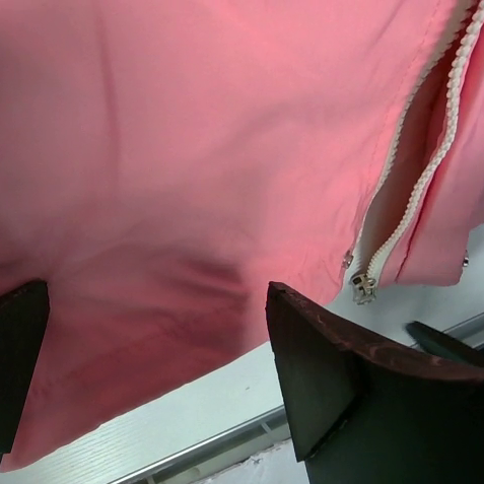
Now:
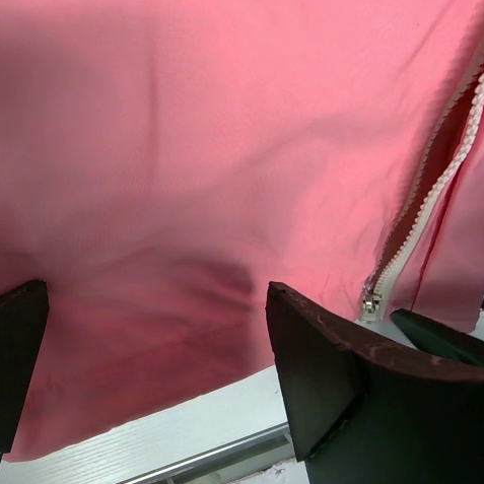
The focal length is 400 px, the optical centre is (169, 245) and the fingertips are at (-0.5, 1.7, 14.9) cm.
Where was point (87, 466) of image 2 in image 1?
[76, 469]
